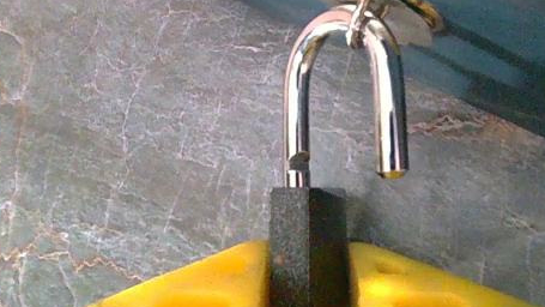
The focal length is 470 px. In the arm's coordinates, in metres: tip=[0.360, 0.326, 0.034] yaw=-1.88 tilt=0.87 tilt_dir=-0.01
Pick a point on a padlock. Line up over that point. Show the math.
Padlock: at (308, 215)
Where the gripper would land: (314, 265)
Gap right in the image ≈ 0.005 m
Gap up in the image ≈ 0.008 m
Image right, in the arm's axes = (cos(yaw), sin(yaw)) = (cos(-1.88), sin(-1.88)) = (-0.304, -0.953)
Image up, in the arm's axes = (-sin(yaw), cos(yaw)) = (0.953, -0.304)
Move = gap right * image right + gap up * image up = 0.005 * (-0.304, -0.953) + 0.008 * (0.953, -0.304) = (0.006, -0.007) m
Target = tip + move = (0.360, 0.326) + (0.006, -0.007) = (0.366, 0.319) m
Distance to move = sqrt(0.006^2 + (-0.007)^2) = 0.009 m
Lined up already (within 0.02 m)? 0.009 < 0.02, so yes
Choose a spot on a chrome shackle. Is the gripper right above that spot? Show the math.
Chrome shackle: at (297, 94)
Where the gripper would land: (314, 265)
Gap right in the image ≈ 0.003 m
Gap up in the image ≈ 0.029 m
Image right, in the arm's axes = (cos(yaw), sin(yaw)) = (cos(-1.88), sin(-1.88)) = (-0.304, -0.953)
Image up, in the arm's axes = (-sin(yaw), cos(yaw)) = (0.953, -0.304)
Move = gap right * image right + gap up * image up = 0.003 * (-0.304, -0.953) + 0.029 * (0.953, -0.304) = (0.027, -0.012) m
Target = tip + move = (0.360, 0.326) + (0.027, -0.012) = (0.387, 0.314) m
Distance to move = sqrt(0.027^2 + (-0.012)^2) = 0.030 m
Lined up (within 0.02 m)? 0.030 >= 0.02, so no
